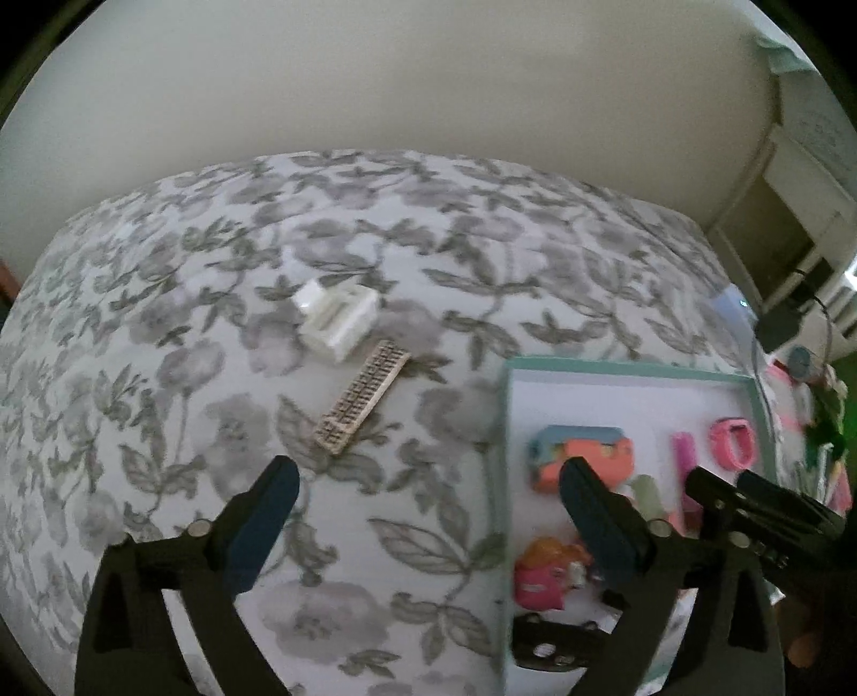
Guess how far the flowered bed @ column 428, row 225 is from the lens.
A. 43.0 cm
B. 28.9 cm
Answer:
B.
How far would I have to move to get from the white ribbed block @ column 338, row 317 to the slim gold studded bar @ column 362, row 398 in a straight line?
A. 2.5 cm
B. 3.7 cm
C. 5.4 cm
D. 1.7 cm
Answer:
C.
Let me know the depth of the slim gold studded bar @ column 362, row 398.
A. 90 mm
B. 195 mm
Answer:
B.
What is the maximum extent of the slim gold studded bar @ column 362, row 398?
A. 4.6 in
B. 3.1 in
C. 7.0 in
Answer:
B.
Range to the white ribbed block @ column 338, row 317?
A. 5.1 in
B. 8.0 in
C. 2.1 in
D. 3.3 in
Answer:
B.
